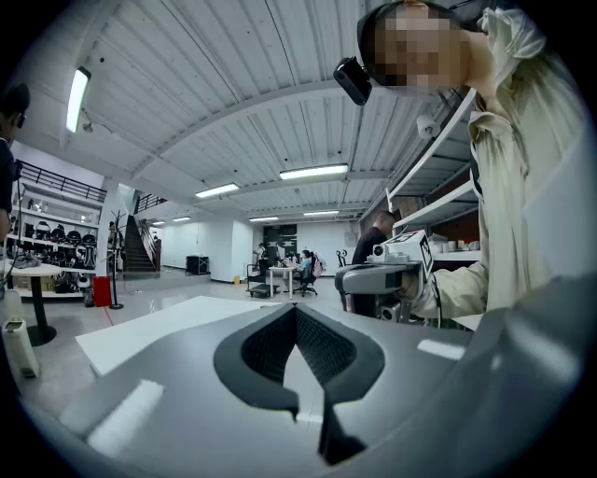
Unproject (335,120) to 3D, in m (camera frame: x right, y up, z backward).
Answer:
(0.557, 1.668, -1.642)

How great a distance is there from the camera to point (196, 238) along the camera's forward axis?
200.00 inches

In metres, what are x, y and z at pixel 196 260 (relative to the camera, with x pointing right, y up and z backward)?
(-3.872, -0.889, -4.749)

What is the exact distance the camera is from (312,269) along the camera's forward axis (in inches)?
141.18

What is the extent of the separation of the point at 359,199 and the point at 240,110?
172.73 inches

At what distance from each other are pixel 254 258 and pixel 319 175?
4115 millimetres

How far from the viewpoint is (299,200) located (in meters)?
4.69

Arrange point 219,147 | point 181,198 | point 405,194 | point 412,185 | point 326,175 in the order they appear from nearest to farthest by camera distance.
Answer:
1. point 412,185
2. point 405,194
3. point 219,147
4. point 326,175
5. point 181,198

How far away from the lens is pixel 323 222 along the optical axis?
5.32m

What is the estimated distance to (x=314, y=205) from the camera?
16.549 ft

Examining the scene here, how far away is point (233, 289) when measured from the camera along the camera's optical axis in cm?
393.2

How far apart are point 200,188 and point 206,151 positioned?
5.246ft

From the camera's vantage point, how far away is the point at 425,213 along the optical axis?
115.2cm

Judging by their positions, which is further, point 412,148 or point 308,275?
point 308,275

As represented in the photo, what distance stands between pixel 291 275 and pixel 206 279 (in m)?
3.56

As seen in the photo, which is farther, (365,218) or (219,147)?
(365,218)

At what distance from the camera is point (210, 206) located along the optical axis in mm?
4694

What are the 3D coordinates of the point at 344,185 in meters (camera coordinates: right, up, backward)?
(1.289, 1.388, -3.533)

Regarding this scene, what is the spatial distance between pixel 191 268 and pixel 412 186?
6.76 m

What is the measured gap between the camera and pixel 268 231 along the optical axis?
18.114ft

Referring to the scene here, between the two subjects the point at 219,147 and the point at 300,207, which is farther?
the point at 300,207

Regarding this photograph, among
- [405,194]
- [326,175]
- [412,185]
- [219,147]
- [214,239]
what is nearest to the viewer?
[412,185]

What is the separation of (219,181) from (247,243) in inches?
112.98
